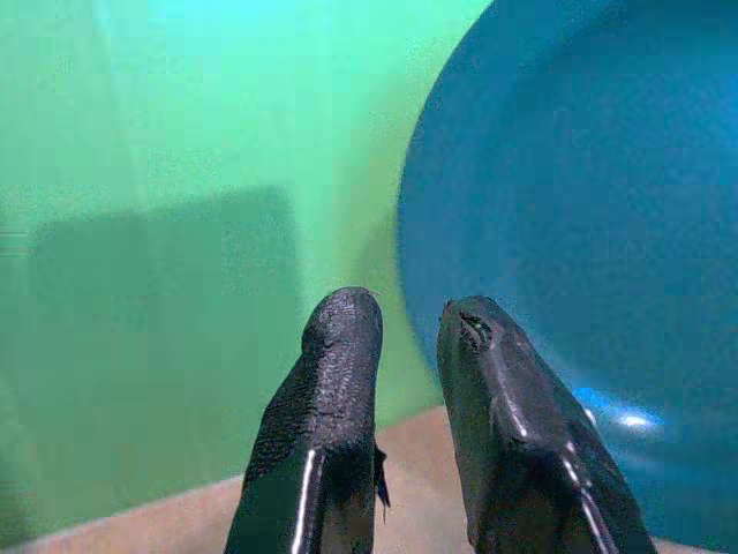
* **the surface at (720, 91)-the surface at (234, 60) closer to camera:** the surface at (720, 91)
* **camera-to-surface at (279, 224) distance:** 11.5 inches
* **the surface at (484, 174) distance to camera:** 8.3 inches
